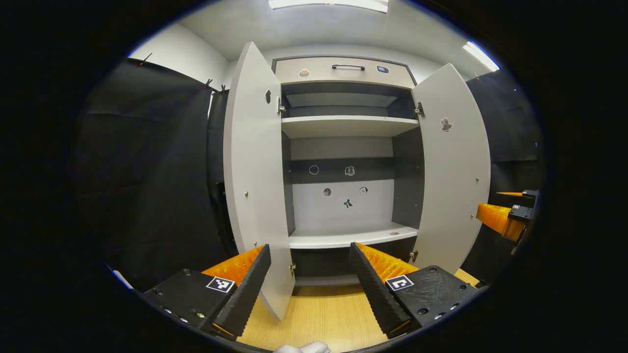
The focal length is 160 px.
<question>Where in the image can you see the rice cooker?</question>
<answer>not in view</answer>
<question>Which lies at a shorter distance from the camera: the spot at pixel 271,284 or the spot at pixel 245,101?</question>
<answer>spot at pixel 245,101</answer>
<question>Locate the dark handle and estimate the distance from the camera (inches).</question>
<answer>348,65, 14 inches</answer>
<question>The spot at pixel 422,252 is how far from the camera? Answer in inches. Round it.</question>
<answer>14</answer>
